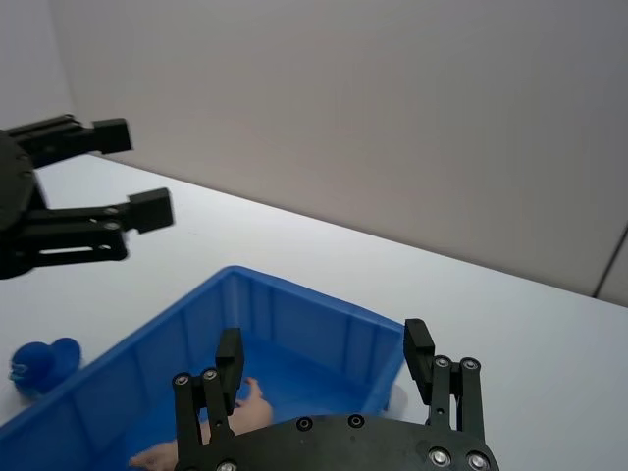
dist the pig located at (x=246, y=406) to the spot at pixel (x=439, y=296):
0.265 metres
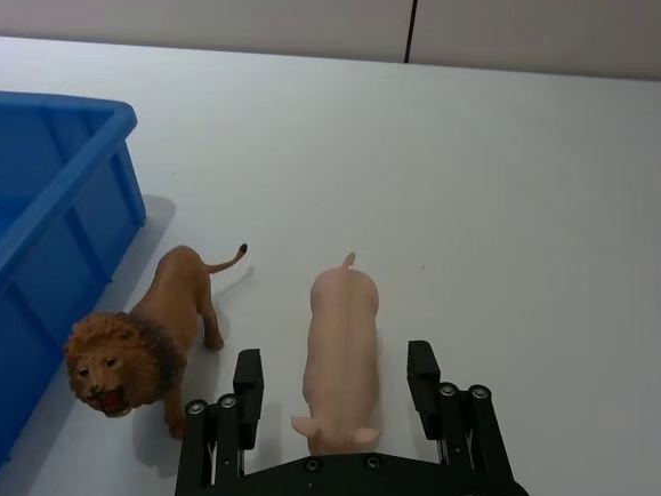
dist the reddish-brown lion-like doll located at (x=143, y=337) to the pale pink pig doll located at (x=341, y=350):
0.069 metres
